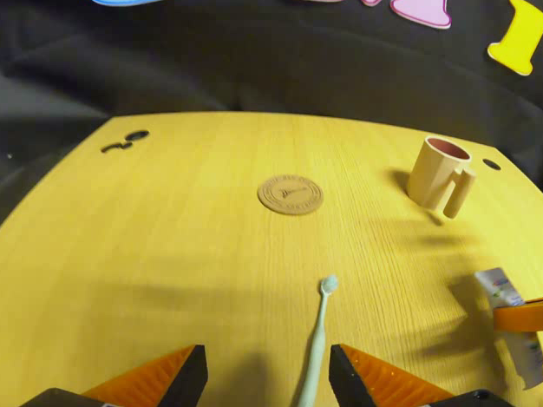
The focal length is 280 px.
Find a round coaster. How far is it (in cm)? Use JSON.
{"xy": [289, 193], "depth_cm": 35.3}
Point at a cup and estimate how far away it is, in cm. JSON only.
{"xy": [442, 176], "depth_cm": 32.0}
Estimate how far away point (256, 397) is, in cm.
16.9
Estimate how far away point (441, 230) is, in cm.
32.7
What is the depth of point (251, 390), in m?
0.17
